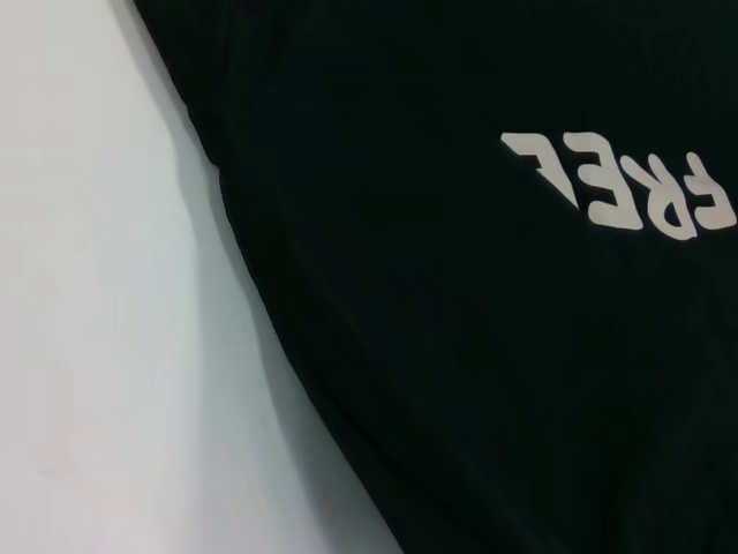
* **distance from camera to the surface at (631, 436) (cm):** 26.9
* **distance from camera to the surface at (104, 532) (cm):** 18.2
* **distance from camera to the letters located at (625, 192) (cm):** 34.0
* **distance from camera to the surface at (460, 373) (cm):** 24.4
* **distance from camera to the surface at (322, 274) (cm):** 22.8
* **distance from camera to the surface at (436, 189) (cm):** 27.5
